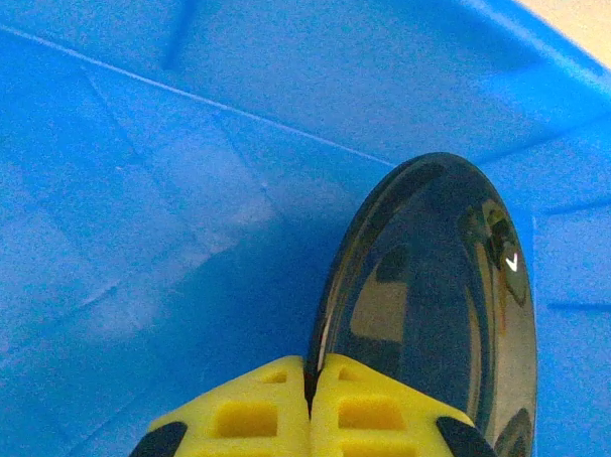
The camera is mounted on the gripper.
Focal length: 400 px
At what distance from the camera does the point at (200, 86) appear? From the viewpoint of this photo, the point at (200, 86) is 0.153 m away.
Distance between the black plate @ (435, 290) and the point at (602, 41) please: A string stretched from the black plate @ (435, 290) to the point at (602, 41) would measure 0.251 m.
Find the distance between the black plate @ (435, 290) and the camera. The scene depth at the black plate @ (435, 290) is 0.148 m.
